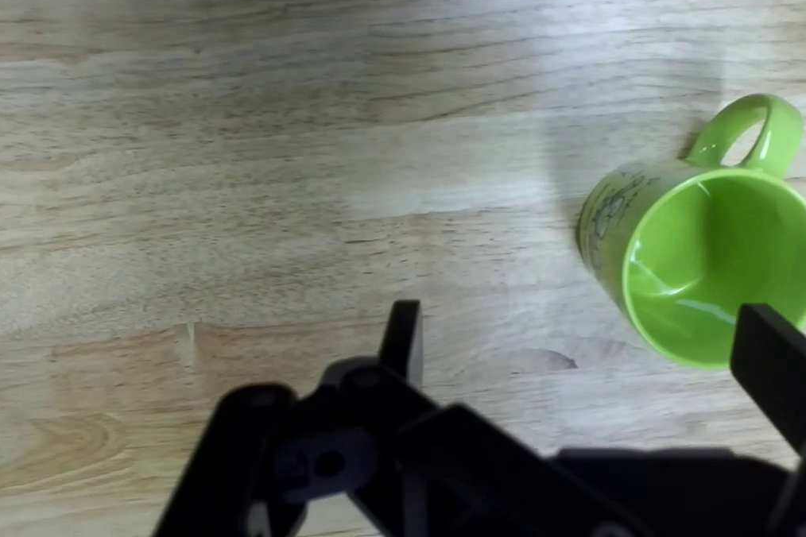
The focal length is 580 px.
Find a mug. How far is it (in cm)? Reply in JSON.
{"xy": [715, 260], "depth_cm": 32.2}
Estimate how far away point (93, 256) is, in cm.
33.3
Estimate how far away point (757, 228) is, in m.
0.281
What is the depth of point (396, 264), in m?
0.335
